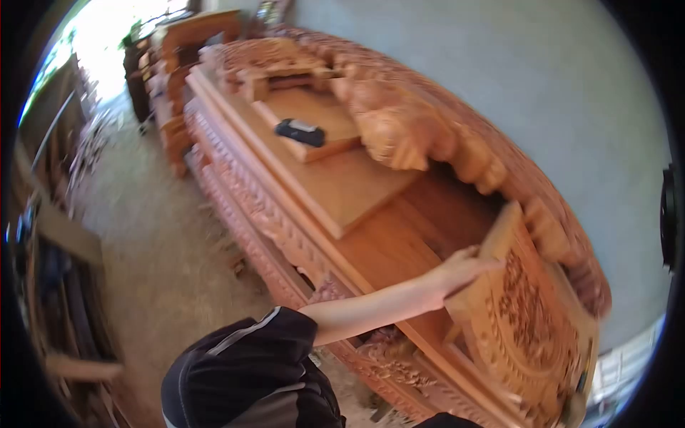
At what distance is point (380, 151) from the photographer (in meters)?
0.398

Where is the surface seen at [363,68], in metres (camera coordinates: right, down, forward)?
(0.059, -0.449, 0.539)

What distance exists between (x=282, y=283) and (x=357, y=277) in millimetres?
545

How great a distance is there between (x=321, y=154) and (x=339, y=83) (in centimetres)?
21.5

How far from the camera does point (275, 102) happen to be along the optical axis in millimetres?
535

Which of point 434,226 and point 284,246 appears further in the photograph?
point 284,246

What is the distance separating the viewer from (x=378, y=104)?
1.453 feet

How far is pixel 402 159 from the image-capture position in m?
0.383

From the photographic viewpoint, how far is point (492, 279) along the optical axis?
286mm

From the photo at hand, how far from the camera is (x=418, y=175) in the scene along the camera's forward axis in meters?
0.555

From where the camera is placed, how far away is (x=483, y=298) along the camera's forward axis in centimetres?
26.4

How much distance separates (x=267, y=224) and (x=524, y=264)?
66.0 cm

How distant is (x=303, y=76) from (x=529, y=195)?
2.413 feet

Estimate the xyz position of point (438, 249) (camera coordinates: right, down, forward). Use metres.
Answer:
(0.219, 0.071, 0.468)

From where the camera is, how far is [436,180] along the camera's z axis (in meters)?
0.558

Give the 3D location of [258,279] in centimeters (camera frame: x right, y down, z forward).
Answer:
(-66.3, 46.9, 157.1)

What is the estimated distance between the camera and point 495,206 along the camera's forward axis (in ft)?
1.875

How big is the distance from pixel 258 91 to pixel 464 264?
57.7 centimetres

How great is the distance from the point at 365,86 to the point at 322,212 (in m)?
0.314
